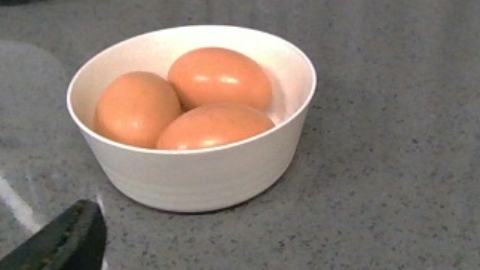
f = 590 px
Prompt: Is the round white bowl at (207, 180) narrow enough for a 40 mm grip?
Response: No.

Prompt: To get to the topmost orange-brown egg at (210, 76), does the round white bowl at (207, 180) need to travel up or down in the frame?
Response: up

